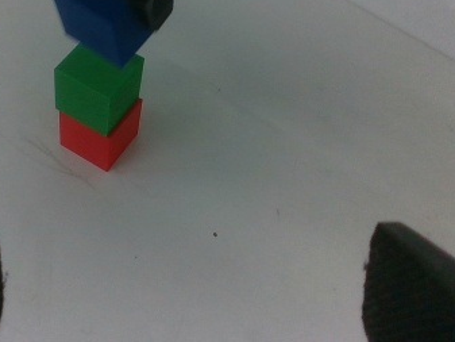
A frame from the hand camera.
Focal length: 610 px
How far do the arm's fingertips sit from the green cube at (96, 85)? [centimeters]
roughly 33.2 cm
